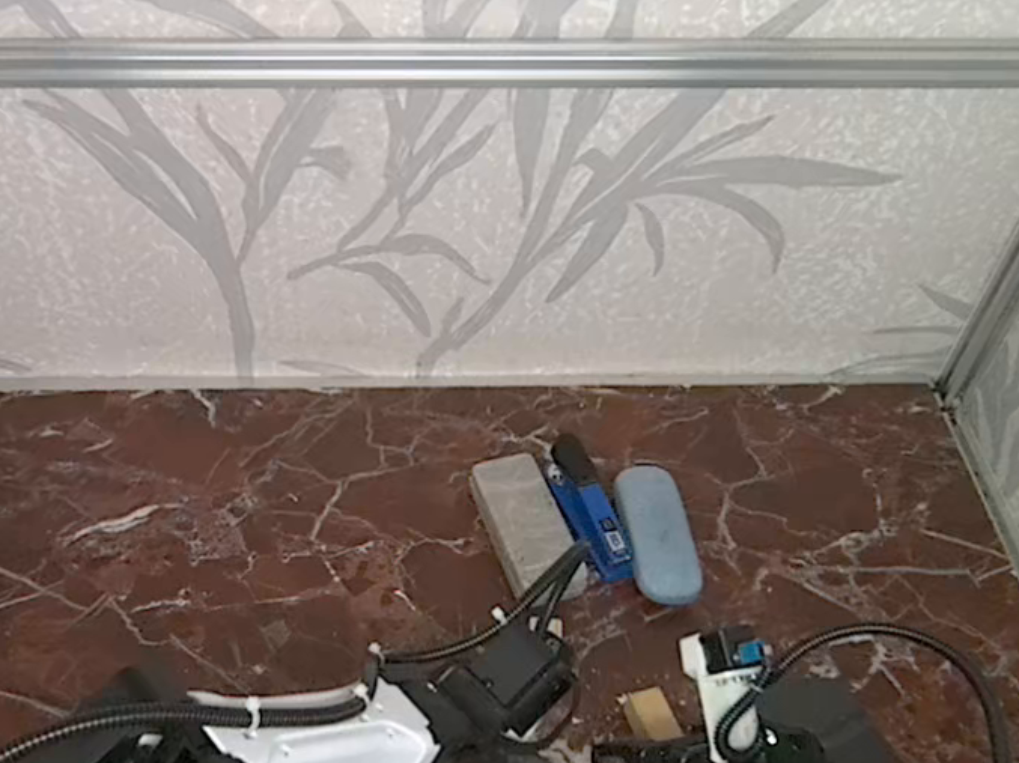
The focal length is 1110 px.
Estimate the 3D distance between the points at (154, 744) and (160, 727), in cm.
0.9
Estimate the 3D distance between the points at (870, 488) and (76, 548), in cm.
81.8
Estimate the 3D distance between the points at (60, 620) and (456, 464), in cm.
42.9
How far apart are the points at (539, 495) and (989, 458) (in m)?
0.545
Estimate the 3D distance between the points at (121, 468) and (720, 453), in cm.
64.0
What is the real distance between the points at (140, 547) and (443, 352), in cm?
40.5
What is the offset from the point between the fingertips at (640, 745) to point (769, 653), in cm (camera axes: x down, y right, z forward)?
-8.9, 6.2, -11.2
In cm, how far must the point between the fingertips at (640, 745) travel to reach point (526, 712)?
16.2
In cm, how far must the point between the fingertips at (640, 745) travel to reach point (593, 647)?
17.0
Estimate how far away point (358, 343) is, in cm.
124.5
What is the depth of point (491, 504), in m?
1.090
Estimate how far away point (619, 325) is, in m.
1.234
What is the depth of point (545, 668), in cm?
74.8
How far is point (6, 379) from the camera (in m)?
1.273
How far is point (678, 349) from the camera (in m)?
1.267
